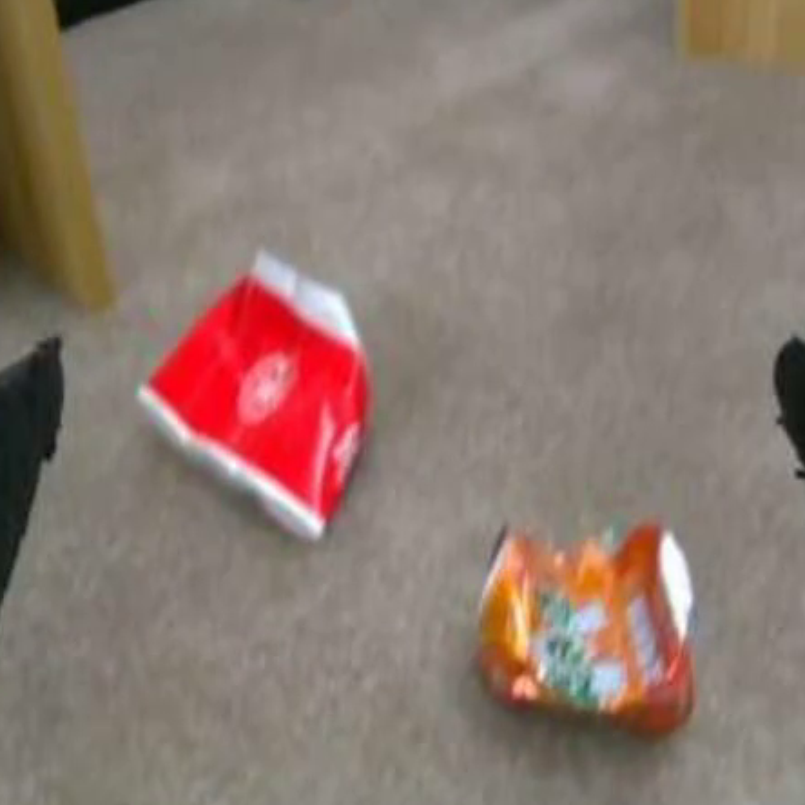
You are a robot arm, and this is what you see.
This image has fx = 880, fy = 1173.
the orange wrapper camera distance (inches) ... 15.5
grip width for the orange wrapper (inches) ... 3.5
